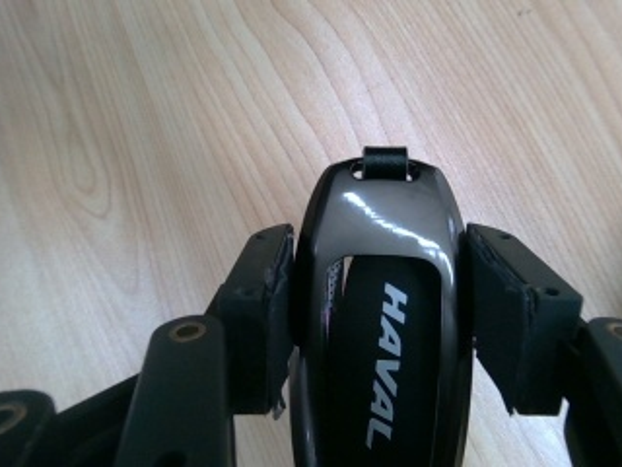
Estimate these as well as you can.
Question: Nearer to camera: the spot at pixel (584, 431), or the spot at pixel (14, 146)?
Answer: The spot at pixel (584, 431) is closest.

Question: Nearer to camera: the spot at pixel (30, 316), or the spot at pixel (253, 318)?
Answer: The spot at pixel (253, 318) is closest.

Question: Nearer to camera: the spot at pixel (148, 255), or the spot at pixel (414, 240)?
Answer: The spot at pixel (414, 240) is closest.

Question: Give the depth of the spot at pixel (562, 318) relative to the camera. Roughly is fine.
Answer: 6 cm from the camera.

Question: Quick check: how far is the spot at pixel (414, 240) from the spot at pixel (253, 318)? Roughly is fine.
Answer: The distance is about 3 cm.

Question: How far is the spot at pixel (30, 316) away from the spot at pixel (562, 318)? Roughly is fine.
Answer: Close to 20 cm.

